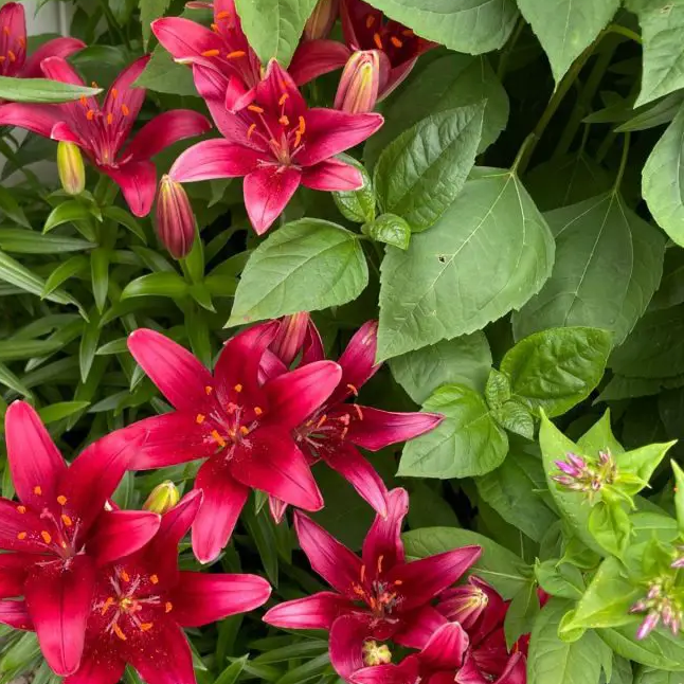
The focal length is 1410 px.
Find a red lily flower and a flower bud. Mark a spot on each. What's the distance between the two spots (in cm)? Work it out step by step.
Red lily flower: pixel (40, 534), depth ≈ 83.1 cm
Flower bud: pixel (175, 218), depth ≈ 94.5 cm
Gap across the image ≈ 20.8 cm
Depth gap = 94.5 - 83.1 = 11.4 cm
Straight-line distance = sqrt(gap across the image^2 + depth gap^2) = sqrt(20.8^2 + 11.4^2) = 23.7 cm
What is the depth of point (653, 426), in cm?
106.5
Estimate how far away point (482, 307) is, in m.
0.863
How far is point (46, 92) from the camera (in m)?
0.912
